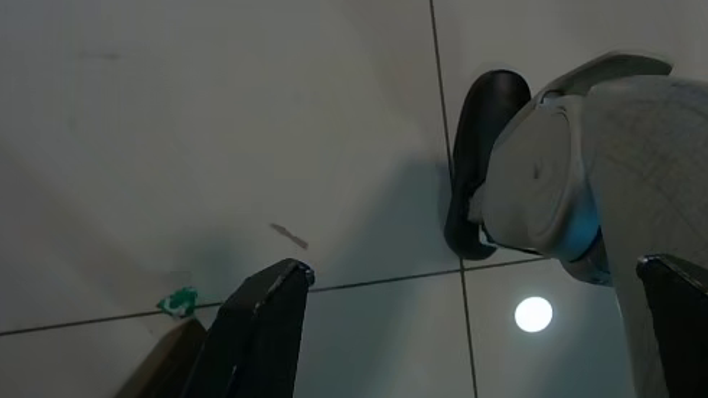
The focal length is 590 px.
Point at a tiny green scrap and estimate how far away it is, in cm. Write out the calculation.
Position in the image: (179, 303)
Endpoints: (157, 302), (195, 302)
Size in pixels = 195 - 157 = 38 px
Real size ≈ 3.8 cm
Depth = focal length × real size / size in pixels = 590 × 3.8 / 38 = 59.0 cm
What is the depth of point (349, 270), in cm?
61.3
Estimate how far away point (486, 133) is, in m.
0.544
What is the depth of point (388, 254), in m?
0.615
